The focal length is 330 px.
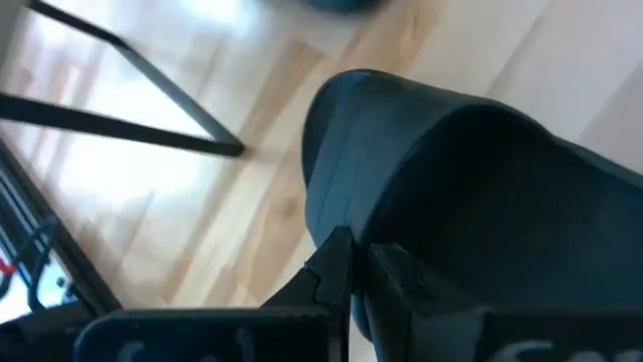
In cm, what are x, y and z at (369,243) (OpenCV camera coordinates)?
(1.2, 1.7, 9.1)

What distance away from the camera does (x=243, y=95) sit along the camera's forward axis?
9.32 inches

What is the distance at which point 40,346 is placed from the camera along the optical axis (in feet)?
0.811

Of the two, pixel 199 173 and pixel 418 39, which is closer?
pixel 418 39

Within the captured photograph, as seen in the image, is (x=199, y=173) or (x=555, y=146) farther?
(x=199, y=173)

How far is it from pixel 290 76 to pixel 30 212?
33.3 centimetres

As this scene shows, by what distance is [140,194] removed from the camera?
29.1cm

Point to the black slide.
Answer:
[337,217]

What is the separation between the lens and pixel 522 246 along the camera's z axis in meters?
0.149

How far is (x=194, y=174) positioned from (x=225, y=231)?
0.180 ft

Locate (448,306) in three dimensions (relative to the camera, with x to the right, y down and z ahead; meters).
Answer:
(0.022, 0.022, 0.058)

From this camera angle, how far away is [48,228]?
0.326 meters

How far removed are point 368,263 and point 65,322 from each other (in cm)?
30.1

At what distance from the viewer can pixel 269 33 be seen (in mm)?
227

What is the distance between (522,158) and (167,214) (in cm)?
26.0

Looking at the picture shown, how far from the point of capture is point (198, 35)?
259 millimetres

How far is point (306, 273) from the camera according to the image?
0.072 meters

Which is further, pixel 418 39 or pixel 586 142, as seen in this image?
pixel 418 39
